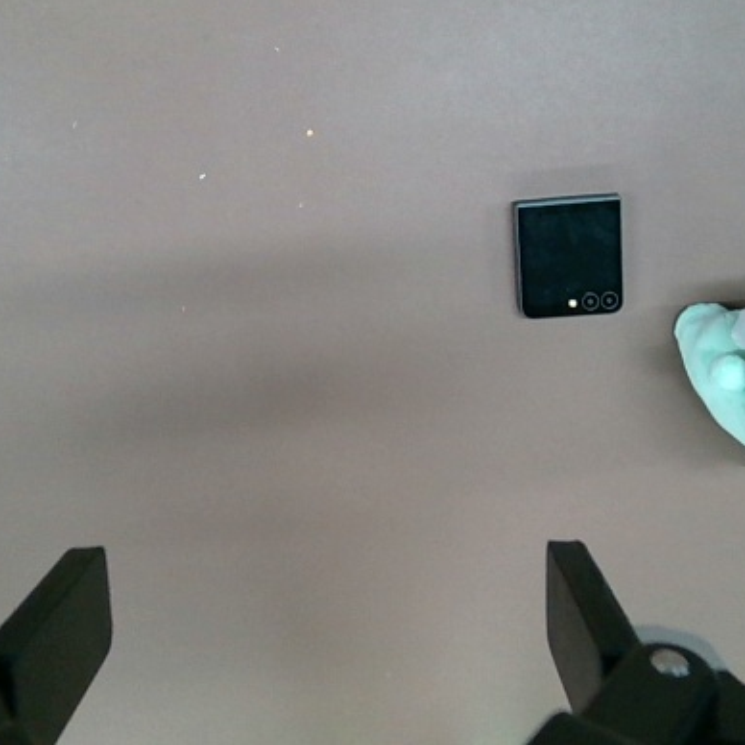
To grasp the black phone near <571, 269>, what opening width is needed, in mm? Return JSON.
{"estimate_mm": 71}
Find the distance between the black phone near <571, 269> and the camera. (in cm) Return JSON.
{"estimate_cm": 51.9}
